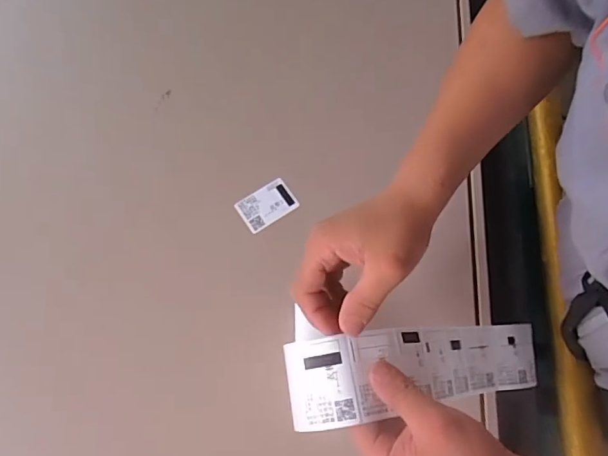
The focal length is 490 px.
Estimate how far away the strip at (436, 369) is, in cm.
42.5
